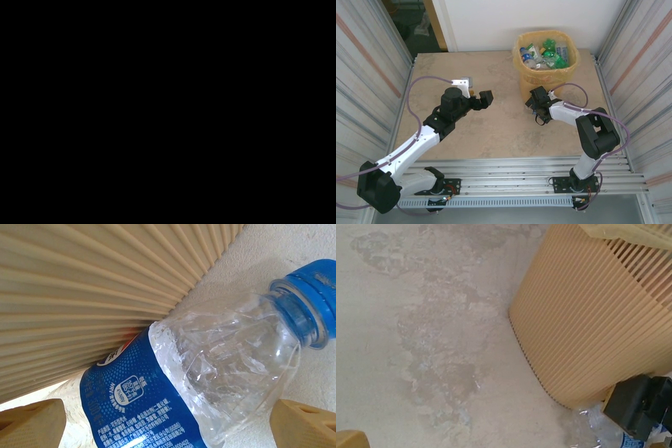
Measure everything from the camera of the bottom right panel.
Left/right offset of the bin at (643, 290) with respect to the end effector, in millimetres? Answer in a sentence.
The horizontal offset in the image from the tool tip to the bin at (643, 290) is 93 mm to the right.

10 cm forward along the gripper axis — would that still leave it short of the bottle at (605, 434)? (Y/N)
Y

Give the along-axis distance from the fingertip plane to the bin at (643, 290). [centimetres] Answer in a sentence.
In the pointing direction, the distance still to close between the jaws and the bin at (643, 290) is 19.0 cm.

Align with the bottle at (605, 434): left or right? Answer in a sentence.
Relative to my fingers, the bottle at (605, 434) is on my right.

